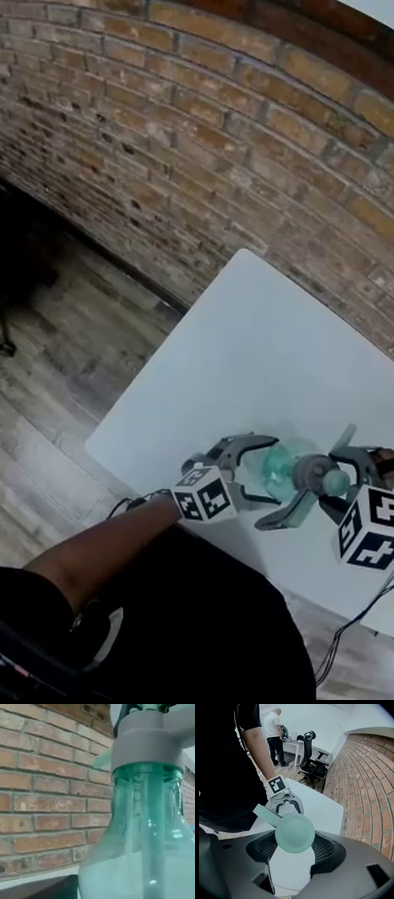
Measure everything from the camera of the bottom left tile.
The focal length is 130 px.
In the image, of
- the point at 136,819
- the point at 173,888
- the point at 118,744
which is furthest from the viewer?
the point at 118,744

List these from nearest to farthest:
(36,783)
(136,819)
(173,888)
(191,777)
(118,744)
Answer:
(173,888) → (136,819) → (118,744) → (36,783) → (191,777)

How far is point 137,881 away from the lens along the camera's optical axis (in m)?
0.059

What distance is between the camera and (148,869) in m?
0.059

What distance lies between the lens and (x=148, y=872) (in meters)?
0.058

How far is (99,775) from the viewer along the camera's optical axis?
55.7 cm

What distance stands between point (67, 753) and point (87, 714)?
8.18 inches

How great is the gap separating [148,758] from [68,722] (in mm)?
510

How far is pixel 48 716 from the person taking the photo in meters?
0.448

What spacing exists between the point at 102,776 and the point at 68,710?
29.1 cm

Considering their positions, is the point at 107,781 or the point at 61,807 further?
the point at 107,781

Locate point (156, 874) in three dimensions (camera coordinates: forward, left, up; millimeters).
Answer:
(56, -27, -38)

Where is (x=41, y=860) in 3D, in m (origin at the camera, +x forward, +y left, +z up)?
(0.400, 0.178, -0.171)

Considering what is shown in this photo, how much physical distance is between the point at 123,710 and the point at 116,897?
178 mm

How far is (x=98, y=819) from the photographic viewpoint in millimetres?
535

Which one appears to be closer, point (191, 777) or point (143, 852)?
point (143, 852)

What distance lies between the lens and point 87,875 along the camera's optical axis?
0.256ft

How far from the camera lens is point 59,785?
0.463 meters

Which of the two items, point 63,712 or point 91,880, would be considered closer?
point 91,880

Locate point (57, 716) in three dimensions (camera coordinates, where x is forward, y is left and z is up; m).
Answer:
(0.466, 0.162, 0.298)

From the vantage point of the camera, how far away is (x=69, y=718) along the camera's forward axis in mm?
492

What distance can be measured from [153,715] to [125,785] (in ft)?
0.202

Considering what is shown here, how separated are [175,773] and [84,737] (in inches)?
20.40
